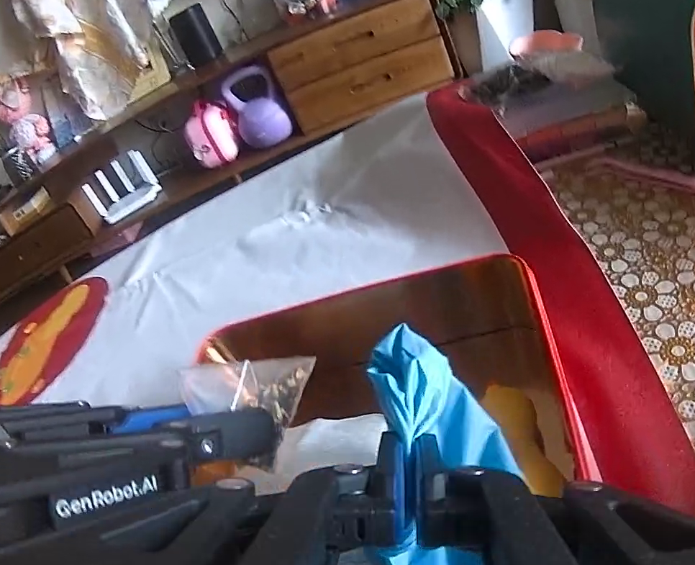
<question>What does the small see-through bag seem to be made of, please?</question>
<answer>Clear plastic</answer>
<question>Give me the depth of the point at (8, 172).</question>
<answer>5.9 feet</answer>
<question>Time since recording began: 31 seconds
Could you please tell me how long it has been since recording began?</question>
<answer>31 seconds</answer>
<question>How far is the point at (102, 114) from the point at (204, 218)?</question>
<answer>4.9 feet</answer>
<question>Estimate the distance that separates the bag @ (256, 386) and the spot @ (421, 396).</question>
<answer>0.3 feet</answer>
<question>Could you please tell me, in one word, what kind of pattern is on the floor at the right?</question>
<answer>Floral</answer>
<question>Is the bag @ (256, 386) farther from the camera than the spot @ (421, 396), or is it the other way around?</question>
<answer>The bag</answer>
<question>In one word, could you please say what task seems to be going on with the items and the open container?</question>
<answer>Packing</answer>
